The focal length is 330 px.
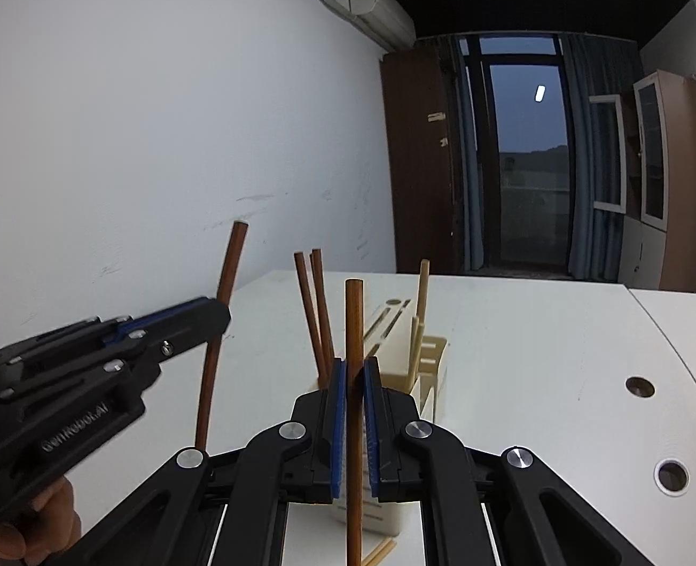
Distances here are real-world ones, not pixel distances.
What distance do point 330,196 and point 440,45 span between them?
2.195 m

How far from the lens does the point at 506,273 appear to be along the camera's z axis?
2.785m

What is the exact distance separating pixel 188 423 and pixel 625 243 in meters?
2.939

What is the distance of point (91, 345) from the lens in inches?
4.65

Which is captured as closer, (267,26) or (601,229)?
(267,26)

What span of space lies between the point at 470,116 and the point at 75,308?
3129 millimetres

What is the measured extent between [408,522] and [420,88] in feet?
7.487

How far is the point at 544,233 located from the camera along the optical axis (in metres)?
2.717

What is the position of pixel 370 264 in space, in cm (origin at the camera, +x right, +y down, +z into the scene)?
(13.9, -11.1, 199.5)

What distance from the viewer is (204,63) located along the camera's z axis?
0.808 m

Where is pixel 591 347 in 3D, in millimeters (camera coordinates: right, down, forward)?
(439, 113, 465)

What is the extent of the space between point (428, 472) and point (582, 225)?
305.3 centimetres

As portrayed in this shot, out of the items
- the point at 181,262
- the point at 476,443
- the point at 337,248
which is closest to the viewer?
the point at 476,443

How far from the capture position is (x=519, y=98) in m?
2.392

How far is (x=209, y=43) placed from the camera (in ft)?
2.638

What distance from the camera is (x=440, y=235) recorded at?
2.195 m

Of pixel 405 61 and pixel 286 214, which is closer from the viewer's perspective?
pixel 286 214

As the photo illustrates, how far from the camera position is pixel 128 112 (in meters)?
0.634

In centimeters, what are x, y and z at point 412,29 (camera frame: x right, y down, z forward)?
(50.8, -203.4, 201.5)

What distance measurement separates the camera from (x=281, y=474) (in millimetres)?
67

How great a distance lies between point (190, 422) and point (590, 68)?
3412 mm

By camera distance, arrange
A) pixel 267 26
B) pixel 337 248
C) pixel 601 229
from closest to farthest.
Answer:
pixel 267 26, pixel 337 248, pixel 601 229
